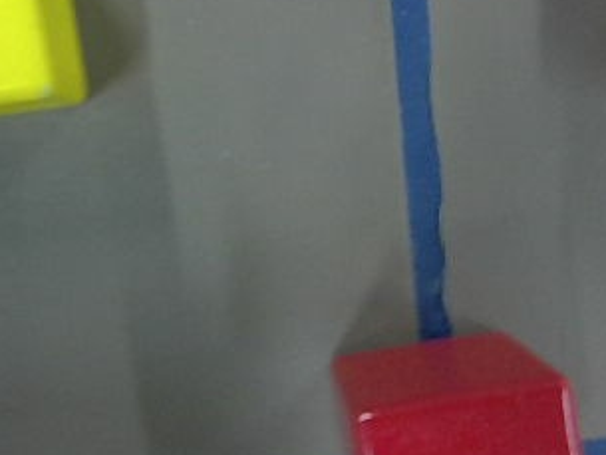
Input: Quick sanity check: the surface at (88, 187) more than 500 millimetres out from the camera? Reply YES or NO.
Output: NO.
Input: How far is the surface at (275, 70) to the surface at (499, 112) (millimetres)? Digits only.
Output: 64
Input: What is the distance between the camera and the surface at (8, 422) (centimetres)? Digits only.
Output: 25.8
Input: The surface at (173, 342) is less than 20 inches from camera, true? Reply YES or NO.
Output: YES.
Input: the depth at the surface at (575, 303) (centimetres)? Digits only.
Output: 26.5
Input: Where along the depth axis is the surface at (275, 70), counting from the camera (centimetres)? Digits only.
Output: 25.0
